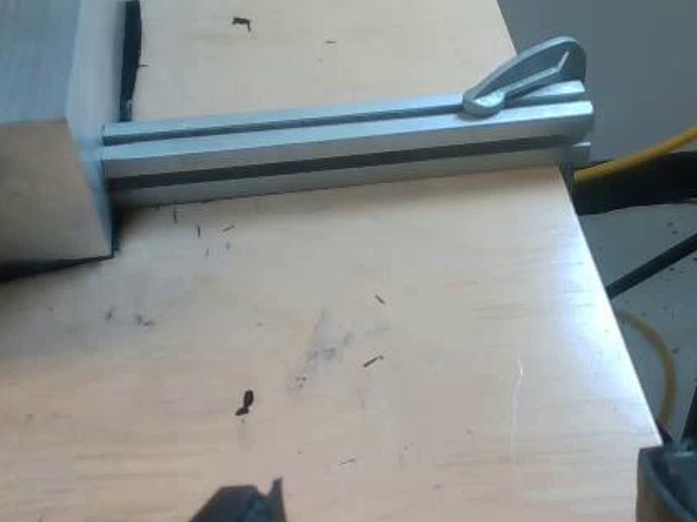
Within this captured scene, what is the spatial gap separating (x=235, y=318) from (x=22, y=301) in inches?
3.86

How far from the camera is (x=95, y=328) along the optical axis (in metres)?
0.463

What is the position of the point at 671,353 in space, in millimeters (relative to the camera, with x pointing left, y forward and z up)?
(-488, 1502, -139)

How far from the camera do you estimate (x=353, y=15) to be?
2.146ft

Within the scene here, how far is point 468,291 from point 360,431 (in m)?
0.093

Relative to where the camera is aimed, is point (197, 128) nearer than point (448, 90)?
Yes

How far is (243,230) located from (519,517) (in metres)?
0.207

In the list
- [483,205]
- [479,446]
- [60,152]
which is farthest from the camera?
[483,205]

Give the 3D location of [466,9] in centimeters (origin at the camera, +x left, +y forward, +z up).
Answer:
(-7.6, 65.4, 16.0)

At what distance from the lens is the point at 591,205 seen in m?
1.726

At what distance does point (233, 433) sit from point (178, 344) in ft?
0.189

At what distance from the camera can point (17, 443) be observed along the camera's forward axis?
41.8cm

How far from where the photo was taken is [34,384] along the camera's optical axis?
44.1 cm

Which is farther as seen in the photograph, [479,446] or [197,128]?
[197,128]

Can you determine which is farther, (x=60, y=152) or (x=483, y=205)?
(x=483, y=205)

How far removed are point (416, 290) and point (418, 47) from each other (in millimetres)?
209

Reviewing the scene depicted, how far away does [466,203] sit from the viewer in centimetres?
51.3

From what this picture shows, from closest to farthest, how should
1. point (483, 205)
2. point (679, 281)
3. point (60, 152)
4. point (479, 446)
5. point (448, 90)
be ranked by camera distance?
point (479, 446) → point (60, 152) → point (483, 205) → point (448, 90) → point (679, 281)

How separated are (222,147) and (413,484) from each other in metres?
0.201

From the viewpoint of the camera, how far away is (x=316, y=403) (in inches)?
16.66

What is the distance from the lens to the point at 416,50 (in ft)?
2.036

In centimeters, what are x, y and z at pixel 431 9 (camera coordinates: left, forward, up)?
(-5.3, 65.6, 16.0)

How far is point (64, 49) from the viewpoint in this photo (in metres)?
0.479
